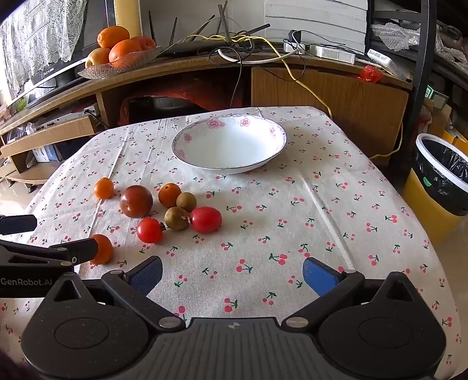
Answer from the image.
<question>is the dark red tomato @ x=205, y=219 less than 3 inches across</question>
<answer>yes</answer>
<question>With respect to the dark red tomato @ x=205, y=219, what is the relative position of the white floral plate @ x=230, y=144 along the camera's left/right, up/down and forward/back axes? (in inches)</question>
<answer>right 0.9 inches; up 4.7 inches; forward 5.4 inches</answer>
